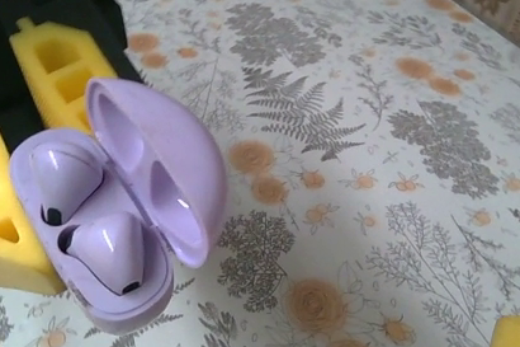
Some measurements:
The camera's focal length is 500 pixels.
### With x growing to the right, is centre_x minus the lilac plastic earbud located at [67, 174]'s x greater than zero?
yes

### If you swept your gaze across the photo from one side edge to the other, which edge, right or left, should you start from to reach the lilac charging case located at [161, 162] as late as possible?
right

